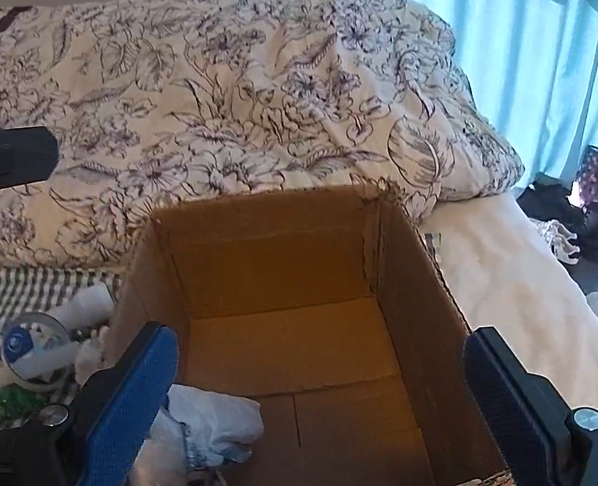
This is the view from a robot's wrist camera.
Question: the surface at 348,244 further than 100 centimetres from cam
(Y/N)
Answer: N

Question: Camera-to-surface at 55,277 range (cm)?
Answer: 51.7 centimetres

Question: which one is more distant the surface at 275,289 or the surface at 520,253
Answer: the surface at 520,253

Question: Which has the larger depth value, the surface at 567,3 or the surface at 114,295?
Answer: the surface at 567,3

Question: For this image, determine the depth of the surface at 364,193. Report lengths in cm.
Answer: 37.4 centimetres

